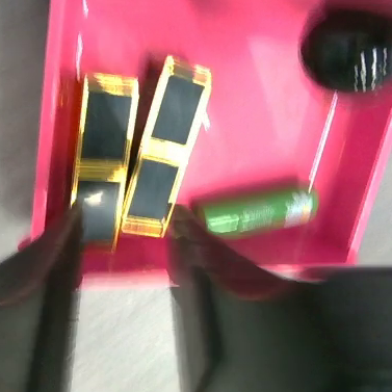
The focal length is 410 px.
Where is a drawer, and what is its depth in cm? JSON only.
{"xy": [242, 42], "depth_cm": 20.7}
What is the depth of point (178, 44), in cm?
19.8
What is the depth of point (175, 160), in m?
0.180
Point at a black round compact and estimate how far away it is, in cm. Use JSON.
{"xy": [354, 49], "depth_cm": 11.2}
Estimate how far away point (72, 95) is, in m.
0.179
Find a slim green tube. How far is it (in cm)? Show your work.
Position in the image: (258, 210)
Endpoints: (255, 193), (263, 229)
Apparent size = sqrt((263 - 255)^2 + (229 - 193)^2) = 37 px
Real size ≈ 2.0 cm
Depth = focal length * real size / apparent size = 410 * 2.0 / 37 = 22.2 cm
